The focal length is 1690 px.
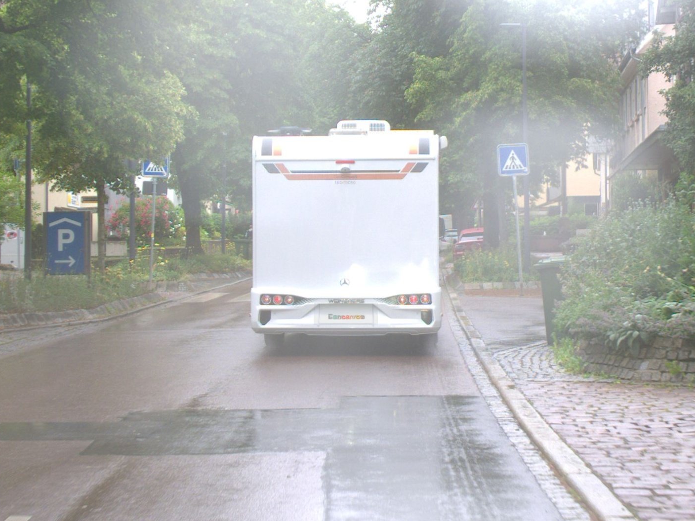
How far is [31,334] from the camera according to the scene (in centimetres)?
2558

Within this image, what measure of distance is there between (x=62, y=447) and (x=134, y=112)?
2306 cm

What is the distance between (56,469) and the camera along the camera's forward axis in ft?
35.8

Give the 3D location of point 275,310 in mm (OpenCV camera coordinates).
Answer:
(-824, 571, 19433)

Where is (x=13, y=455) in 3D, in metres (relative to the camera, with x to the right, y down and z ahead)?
(-2.26, 1.31, 11.48)

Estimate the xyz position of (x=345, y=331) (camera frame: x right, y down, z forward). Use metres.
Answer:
(-0.02, 0.80, 19.43)

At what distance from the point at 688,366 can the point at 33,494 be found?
7196 millimetres

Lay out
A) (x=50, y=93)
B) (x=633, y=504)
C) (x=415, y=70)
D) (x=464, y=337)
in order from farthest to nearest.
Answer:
(x=415, y=70), (x=50, y=93), (x=464, y=337), (x=633, y=504)

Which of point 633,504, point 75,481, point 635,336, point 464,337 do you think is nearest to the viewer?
point 633,504

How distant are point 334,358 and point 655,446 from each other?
26.8 ft

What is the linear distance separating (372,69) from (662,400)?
106 feet

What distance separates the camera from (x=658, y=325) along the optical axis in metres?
15.6

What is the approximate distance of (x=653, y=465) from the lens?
34.7ft

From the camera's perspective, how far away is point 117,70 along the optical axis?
2948cm

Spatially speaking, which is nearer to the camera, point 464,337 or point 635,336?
point 635,336

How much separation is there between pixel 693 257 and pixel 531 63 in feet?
86.0

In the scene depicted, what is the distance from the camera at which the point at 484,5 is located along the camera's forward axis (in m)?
43.2

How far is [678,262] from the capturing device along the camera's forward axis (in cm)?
1710

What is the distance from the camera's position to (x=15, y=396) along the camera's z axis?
51.4 ft

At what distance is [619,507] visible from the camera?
8947mm

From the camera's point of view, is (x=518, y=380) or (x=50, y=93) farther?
(x=50, y=93)

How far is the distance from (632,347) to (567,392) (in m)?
1.00

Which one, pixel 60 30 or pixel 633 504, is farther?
pixel 60 30
